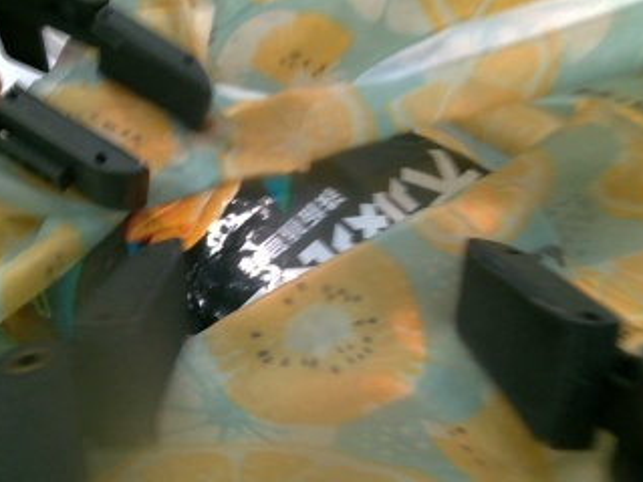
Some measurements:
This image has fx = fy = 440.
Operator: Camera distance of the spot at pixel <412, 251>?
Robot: 9.6 cm
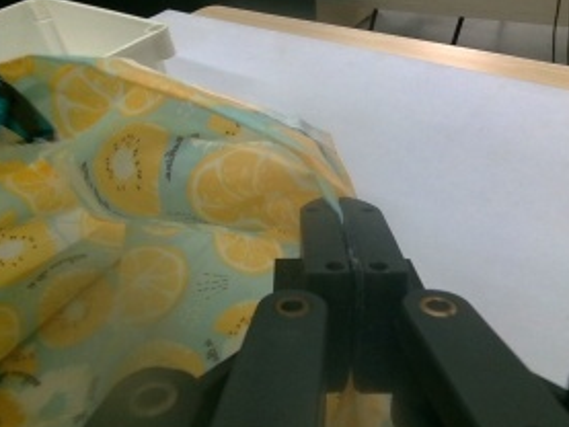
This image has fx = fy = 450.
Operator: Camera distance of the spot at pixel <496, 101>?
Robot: 33.5 cm
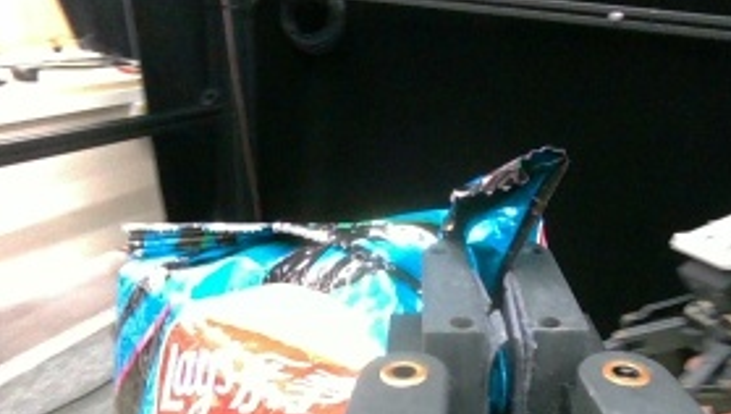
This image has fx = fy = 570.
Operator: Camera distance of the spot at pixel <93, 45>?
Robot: 206.6 cm
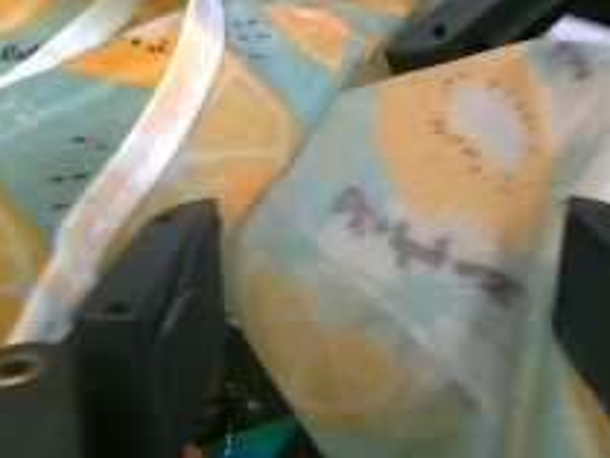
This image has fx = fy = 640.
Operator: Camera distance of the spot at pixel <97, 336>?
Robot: 7.0 cm
